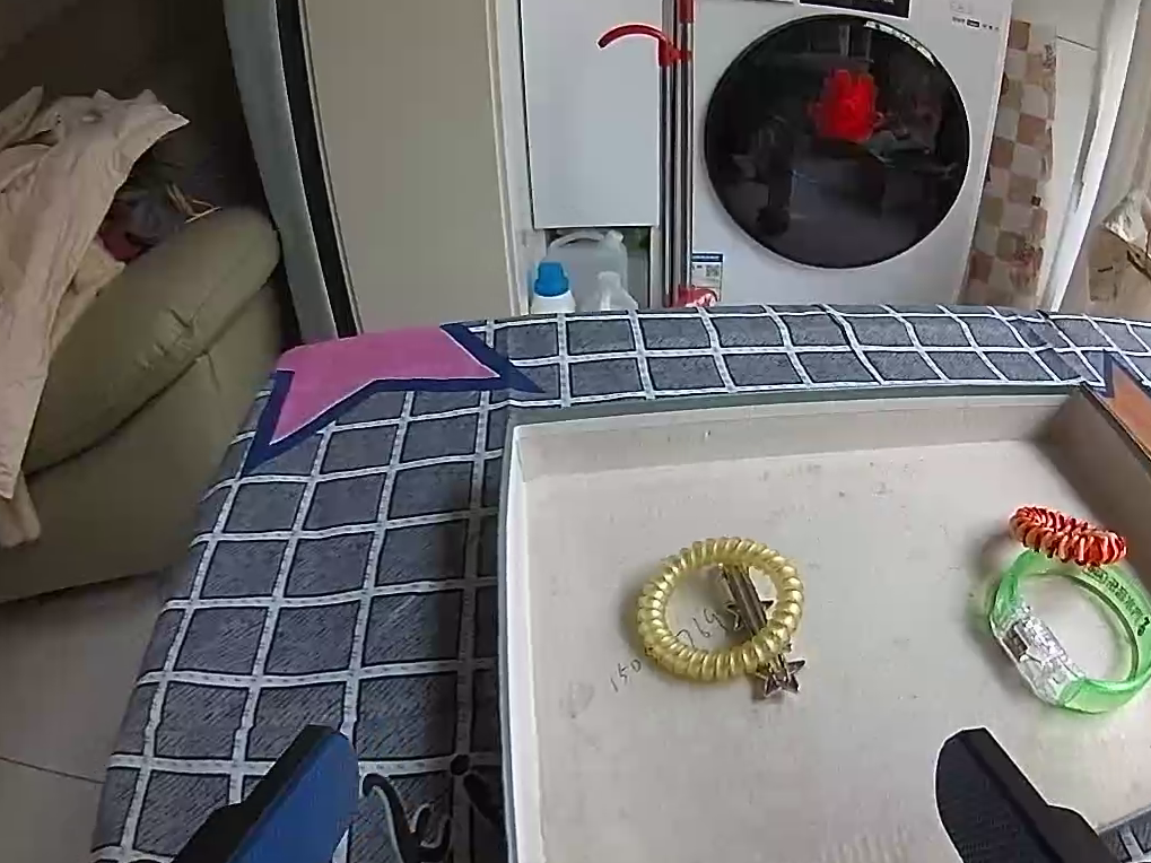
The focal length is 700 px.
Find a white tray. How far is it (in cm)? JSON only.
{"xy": [672, 812], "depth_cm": 19.8}
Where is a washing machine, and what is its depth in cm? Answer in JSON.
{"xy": [848, 52], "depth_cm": 94.2}
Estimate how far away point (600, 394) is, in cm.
35.6
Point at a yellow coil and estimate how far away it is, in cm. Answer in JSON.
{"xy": [672, 654], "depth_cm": 23.1}
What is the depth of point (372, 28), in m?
0.680
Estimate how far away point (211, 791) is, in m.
0.199
